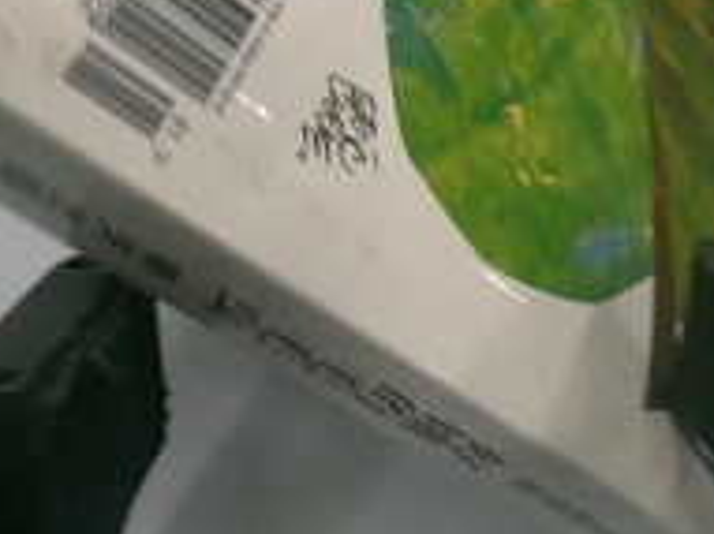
(1) Please identify which of point (5, 449) and point (461, 244) is nearest the camera.
a: point (5, 449)
b: point (461, 244)
Solution: a
(2) What's the z-distance of point (409, 364) from the camera?
a: 8.1 centimeters
b: 13.6 centimeters
c: 22.9 centimeters
Solution: a
(3) Taking 15 centimeters as the threshold, is point (375, 401) beyond it from the camera?
a: Yes
b: No
Solution: b
(4) How far does point (398, 237) lie from the point of view of this shot?
a: 8.6 centimeters
b: 4.0 centimeters
Solution: a
(5) Depth to point (697, 326), please.
a: 9.2 centimeters
b: 14.4 centimeters
Solution: a
(6) Estimate the camera's range to point (233, 270).
a: 16.7 centimeters
b: 7.7 centimeters
Solution: b
(7) How far does point (398, 237) sit from point (233, 270)?
Solution: 1.9 centimeters.
